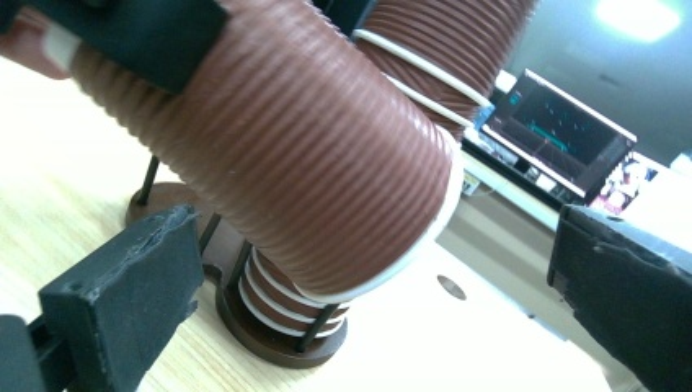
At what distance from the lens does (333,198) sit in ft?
0.319

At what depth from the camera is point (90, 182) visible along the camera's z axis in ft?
0.922

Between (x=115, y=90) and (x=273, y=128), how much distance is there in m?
0.048

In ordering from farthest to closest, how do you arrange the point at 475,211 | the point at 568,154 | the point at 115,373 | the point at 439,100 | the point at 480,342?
the point at 568,154, the point at 475,211, the point at 480,342, the point at 439,100, the point at 115,373

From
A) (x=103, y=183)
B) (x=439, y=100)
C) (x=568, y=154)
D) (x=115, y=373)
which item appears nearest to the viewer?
(x=115, y=373)

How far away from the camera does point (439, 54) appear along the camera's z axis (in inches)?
6.72

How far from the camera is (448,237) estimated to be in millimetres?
1595

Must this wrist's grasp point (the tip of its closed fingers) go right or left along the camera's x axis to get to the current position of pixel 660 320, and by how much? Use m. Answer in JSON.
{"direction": "right", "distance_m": 0.052}

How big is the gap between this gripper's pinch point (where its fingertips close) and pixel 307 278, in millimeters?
27

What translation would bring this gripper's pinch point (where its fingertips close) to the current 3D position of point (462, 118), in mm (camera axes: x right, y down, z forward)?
(53, -49, 72)

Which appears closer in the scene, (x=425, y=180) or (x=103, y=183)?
(x=425, y=180)

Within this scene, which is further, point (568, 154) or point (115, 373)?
point (568, 154)

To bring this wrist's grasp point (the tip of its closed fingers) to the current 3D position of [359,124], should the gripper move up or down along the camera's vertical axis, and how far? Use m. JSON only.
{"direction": "up", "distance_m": 0.028}

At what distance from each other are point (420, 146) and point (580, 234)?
0.153ft

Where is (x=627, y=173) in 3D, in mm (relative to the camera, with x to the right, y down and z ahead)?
(1337, -107, 1657)

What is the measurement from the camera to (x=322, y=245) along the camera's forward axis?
0.103m

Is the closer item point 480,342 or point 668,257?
point 668,257

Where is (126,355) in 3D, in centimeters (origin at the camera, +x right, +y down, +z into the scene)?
(-4.1, 3.0, 6.6)

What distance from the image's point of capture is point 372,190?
0.322 ft

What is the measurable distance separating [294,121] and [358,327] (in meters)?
0.256

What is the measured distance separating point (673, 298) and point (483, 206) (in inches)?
60.85

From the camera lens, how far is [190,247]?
8.8 cm

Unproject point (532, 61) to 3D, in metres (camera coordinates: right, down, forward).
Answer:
(1.128, -0.810, 2.104)

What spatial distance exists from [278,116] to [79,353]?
2.45 inches

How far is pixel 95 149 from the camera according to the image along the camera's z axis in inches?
12.60

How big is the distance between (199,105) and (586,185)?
6.560 feet

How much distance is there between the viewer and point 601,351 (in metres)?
1.437
